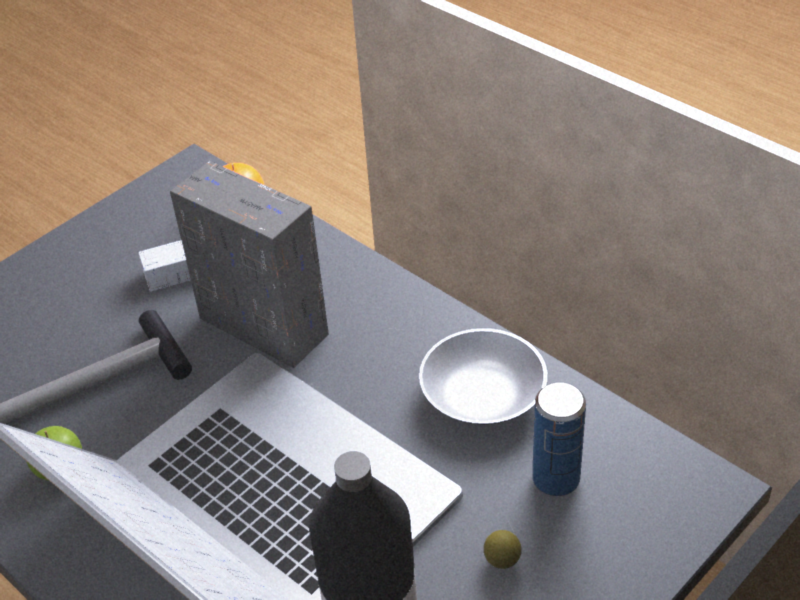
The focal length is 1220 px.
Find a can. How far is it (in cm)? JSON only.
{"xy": [558, 438], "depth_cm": 126.9}
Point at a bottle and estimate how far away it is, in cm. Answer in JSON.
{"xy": [362, 537], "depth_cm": 101.1}
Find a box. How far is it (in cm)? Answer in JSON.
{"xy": [252, 261], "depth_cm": 140.9}
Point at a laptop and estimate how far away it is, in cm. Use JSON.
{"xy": [235, 484], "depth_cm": 136.2}
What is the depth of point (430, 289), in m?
1.590
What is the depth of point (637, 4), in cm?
344.2
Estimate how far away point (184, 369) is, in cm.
149.1
